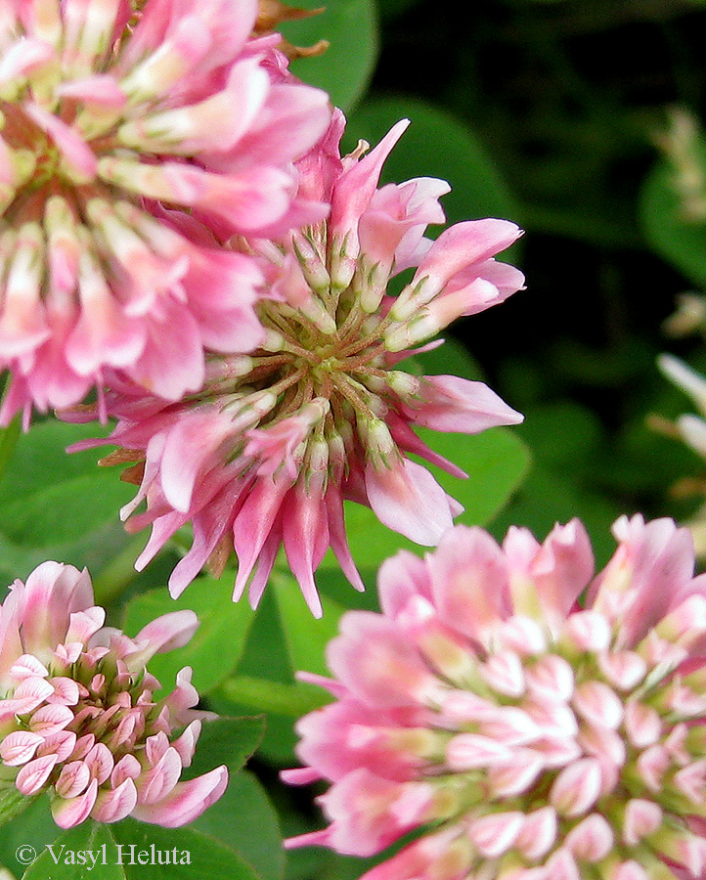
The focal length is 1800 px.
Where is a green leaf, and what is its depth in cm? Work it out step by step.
Pixel: (476, 493)
Edges: (322, 563), (523, 444)
Apparent size = √((523 - 322)² + (563 - 444)²) = 234 px
Actual size ≈ 1.1 cm
Distance from the camera = focal length × actual size / apparent size = 1800 × 1.1 / 234 = 8.5 cm
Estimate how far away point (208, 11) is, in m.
0.064
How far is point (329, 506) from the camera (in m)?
0.071
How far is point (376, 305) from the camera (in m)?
0.069
